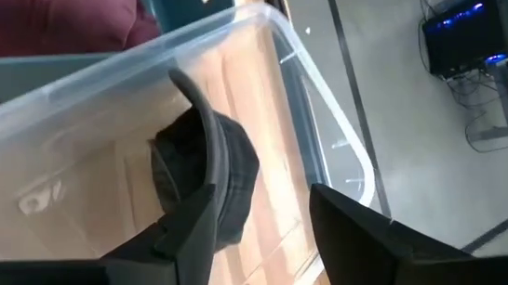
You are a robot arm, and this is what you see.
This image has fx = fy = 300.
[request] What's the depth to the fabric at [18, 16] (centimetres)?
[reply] 19.3 cm
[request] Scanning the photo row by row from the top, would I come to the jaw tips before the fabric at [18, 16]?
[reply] no
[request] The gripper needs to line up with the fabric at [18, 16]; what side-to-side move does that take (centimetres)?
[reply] left 15.4 cm
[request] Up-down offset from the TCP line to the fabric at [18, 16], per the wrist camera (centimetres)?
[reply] up 6.5 cm
